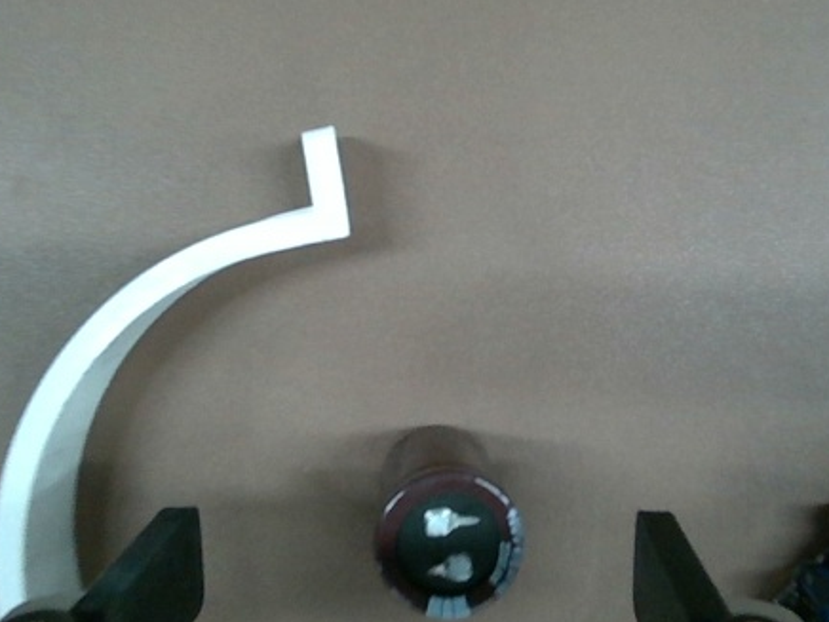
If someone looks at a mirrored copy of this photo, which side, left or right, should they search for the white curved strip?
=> right
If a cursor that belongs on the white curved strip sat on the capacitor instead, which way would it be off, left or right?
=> right
